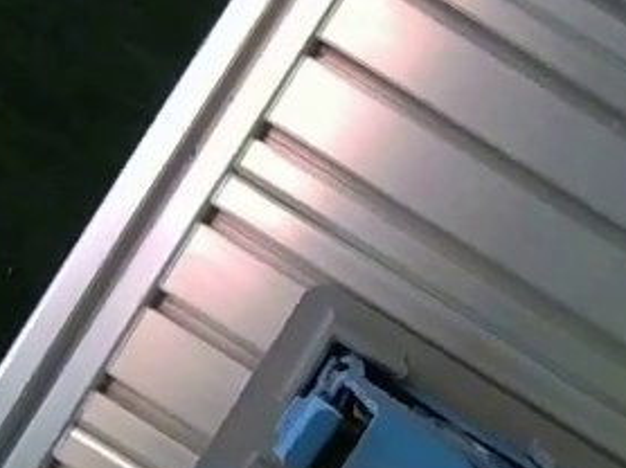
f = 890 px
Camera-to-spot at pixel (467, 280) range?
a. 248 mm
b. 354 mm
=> b
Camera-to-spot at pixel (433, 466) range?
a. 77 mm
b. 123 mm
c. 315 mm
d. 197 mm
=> d
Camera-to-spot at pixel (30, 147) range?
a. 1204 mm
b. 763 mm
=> a
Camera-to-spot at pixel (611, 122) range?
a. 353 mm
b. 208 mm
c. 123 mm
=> a
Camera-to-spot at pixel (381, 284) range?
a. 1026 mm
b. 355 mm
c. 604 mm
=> b
